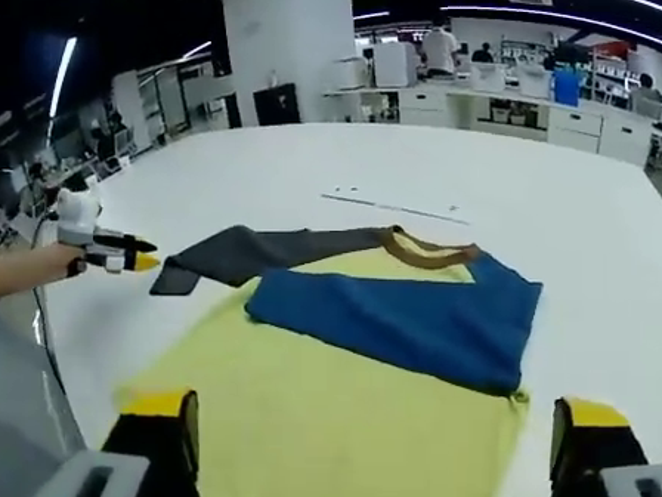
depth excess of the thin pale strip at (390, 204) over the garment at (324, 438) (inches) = 12.4
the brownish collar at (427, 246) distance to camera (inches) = 16.2
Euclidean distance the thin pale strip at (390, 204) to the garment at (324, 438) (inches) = 16.0
